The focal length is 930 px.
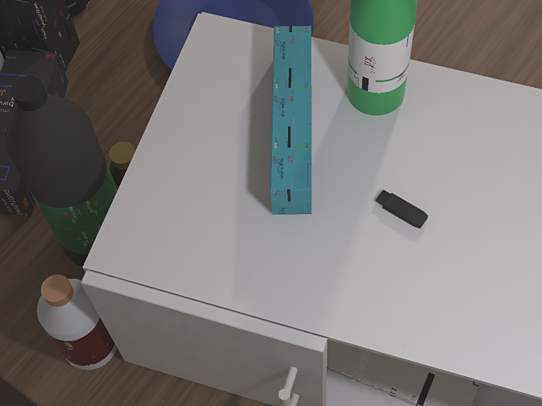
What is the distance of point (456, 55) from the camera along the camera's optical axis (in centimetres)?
125.4

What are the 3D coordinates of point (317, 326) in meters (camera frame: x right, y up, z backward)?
(0.042, -0.112, -0.836)

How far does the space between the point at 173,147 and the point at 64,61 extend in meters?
0.397

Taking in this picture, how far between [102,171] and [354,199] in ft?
0.919

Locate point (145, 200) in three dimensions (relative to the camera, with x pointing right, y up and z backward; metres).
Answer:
(-0.123, 0.002, -0.906)

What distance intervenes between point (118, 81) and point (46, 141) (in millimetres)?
369

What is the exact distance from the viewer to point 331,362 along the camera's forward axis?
103.8 cm

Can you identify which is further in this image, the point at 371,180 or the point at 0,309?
the point at 0,309

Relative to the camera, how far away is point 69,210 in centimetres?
99.6

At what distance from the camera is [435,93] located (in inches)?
37.47

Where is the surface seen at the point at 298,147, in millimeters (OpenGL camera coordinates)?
(25, 52, -870)

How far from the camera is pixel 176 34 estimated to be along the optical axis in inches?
50.42

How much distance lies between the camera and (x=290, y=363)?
88.1cm

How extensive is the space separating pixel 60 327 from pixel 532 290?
47.4 centimetres

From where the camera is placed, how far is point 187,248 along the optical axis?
2.885ft

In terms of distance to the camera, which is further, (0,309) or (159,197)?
(0,309)

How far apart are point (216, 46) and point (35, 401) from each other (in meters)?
0.448

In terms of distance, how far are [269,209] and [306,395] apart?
207mm

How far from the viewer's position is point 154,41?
1.264m

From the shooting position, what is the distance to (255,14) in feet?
4.260
